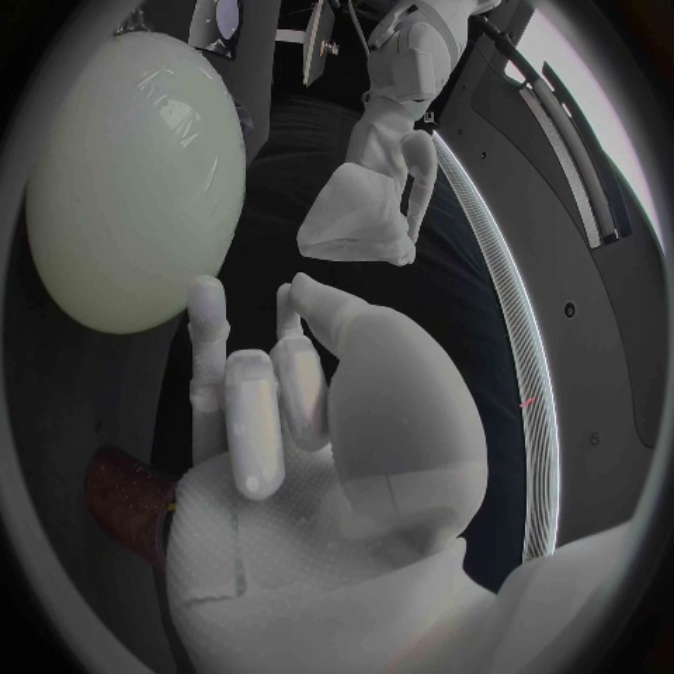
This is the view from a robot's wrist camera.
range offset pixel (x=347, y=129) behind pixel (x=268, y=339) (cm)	82.8
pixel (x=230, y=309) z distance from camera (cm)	54.4
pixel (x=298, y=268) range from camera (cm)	66.9
